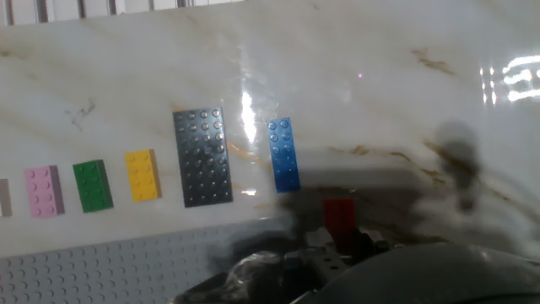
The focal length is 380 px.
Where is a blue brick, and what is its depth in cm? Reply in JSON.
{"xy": [280, 129], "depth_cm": 25.3}
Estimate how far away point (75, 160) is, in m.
0.25
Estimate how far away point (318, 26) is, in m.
0.26
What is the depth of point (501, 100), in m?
0.26
